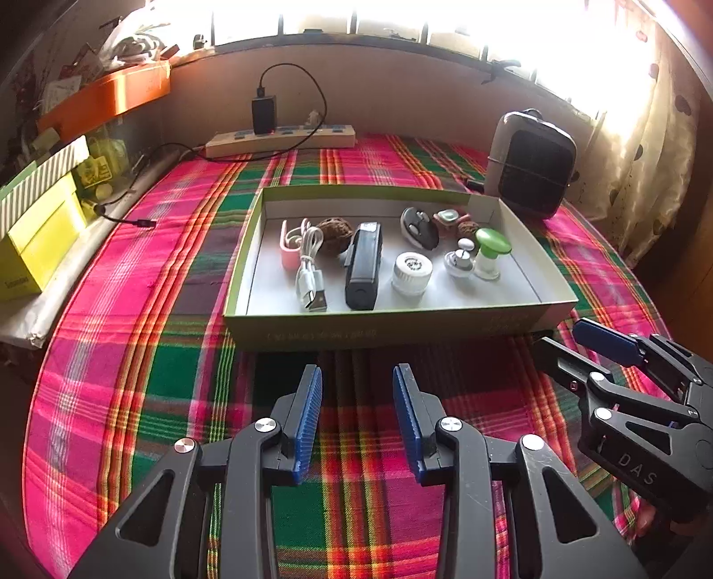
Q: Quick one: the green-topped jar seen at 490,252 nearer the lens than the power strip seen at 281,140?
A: yes
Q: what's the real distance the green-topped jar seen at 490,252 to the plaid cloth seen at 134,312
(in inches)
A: about 11.6 in
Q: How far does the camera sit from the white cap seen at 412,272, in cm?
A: about 18.5 cm
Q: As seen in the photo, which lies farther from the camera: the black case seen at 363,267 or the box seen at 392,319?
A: the black case
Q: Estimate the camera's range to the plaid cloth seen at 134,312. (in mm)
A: about 166 mm
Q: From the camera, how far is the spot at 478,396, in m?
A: about 0.150 m
